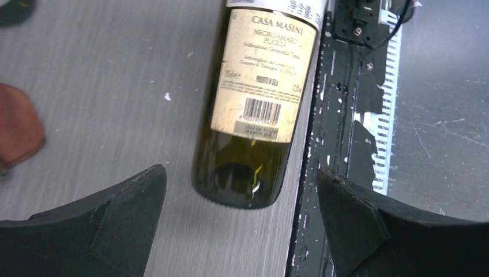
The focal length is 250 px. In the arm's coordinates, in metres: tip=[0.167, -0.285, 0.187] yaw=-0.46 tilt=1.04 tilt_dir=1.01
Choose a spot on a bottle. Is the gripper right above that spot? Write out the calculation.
Bottle: pixel (269, 29)
Where the gripper would land: (237, 170)
Offset right in the picture ≈ 0.016 m
Offset up in the picture ≈ 0.084 m
Picture right, in the arm's axes = (cos(yaw), sin(yaw)) = (cos(-0.46), sin(-0.46)) = (0.896, -0.444)
Picture up, in the arm's axes = (-sin(yaw), cos(yaw)) = (0.444, 0.896)
Move = offset right × picture right + offset up × picture up = 0.016 × (0.896, -0.444) + 0.084 × (0.444, 0.896) = (0.052, 0.068) m
Goal = tip + move = (0.167, -0.285) + (0.052, 0.068) = (0.219, -0.217) m
Distance to move = √(0.052² + 0.068²) = 0.086 m
Lined up (within 0.02 m)? 0.086 ≥ 0.02, so no
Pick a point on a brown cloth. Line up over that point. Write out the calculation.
Brown cloth: pixel (22, 138)
Where the gripper would land: (237, 170)
Offset right in the picture ≈ -0.217 m
Offset up in the picture ≈ 0.040 m
Picture right, in the arm's axes = (cos(yaw), sin(yaw)) = (cos(-0.46), sin(-0.46)) = (0.896, -0.444)
Picture up, in the arm's axes = (-sin(yaw), cos(yaw)) = (0.444, 0.896)
Move = offset right × picture right + offset up × picture up = -0.217 × (0.896, -0.444) + 0.040 × (0.444, 0.896) = (-0.177, 0.132) m
Goal = tip + move = (0.167, -0.285) + (-0.177, 0.132) = (-0.010, -0.153) m
Distance to move = √((-0.177)² + 0.132²) = 0.221 m
Lined up to begin with (within 0.02 m)? 0.221 ≥ 0.02, so no
